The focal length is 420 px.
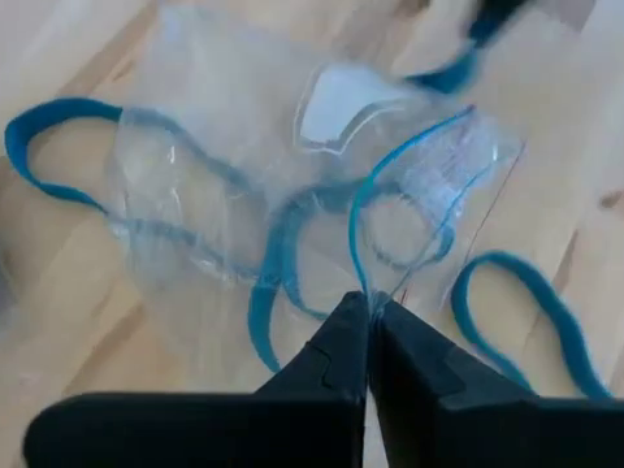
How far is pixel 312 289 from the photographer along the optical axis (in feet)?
0.69

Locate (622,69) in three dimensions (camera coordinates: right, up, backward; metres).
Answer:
(0.188, 0.100, -0.252)

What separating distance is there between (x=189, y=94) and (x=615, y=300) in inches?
9.98

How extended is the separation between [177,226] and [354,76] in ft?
0.43

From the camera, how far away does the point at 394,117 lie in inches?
9.35

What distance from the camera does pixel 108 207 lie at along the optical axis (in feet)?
0.71

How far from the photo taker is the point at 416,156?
231 millimetres

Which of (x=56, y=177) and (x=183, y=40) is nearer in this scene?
(x=56, y=177)

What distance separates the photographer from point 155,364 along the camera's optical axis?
0.20m

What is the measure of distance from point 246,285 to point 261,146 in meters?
0.08

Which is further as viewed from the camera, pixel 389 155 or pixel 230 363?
pixel 389 155

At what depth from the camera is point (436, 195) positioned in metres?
0.23

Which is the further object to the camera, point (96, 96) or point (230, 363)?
point (96, 96)

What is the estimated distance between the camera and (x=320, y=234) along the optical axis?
0.22 meters

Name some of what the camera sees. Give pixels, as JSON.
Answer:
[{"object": "clear plastic bag", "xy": [286, 209]}]

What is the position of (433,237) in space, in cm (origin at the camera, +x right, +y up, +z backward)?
(6.3, -0.2, -22.0)

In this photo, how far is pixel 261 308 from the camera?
0.21m

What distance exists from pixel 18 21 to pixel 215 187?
0.16 m
